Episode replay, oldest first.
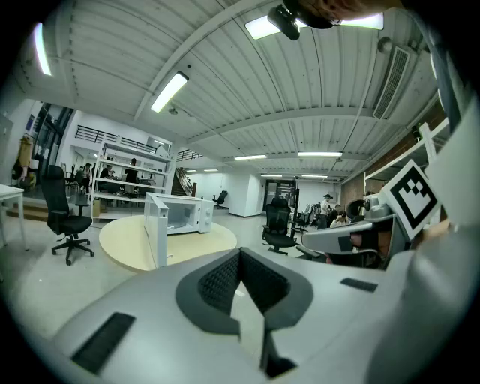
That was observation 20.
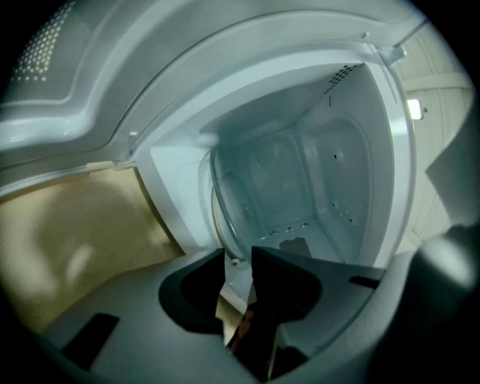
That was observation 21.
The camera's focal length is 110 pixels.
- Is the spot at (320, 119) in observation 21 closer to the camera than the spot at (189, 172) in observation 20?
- Yes
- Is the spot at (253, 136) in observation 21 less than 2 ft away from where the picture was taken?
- Yes
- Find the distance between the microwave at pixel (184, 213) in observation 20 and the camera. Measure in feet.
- Approximately 3.0 ft
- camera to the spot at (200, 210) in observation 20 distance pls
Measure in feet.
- Approximately 2.7 ft
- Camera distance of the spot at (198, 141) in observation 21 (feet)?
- Approximately 0.4 ft
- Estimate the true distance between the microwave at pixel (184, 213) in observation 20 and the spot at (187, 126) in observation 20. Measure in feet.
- Approximately 10.0 ft
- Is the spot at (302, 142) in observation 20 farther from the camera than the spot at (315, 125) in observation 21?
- Yes
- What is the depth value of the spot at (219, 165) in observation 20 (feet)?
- Approximately 18.0 ft
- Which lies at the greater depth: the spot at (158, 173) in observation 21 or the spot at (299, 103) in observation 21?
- The spot at (299, 103) in observation 21
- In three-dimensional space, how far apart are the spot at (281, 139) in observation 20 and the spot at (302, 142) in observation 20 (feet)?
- Approximately 2.2 ft
